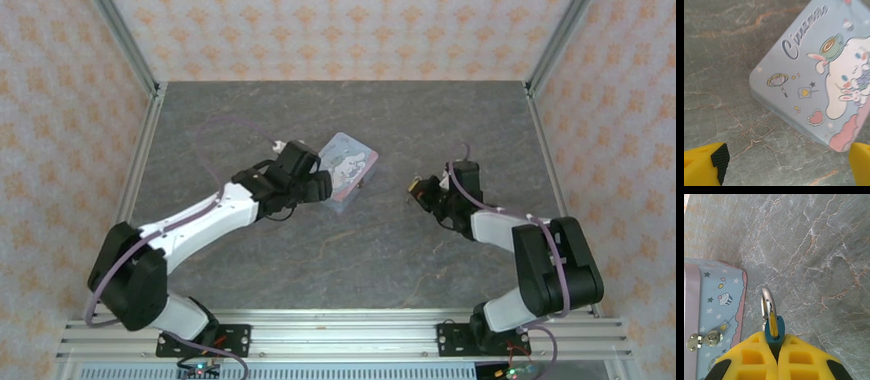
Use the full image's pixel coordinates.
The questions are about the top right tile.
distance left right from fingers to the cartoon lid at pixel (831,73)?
Right: 1.8 inches
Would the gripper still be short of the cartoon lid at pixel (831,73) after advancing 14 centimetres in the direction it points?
No
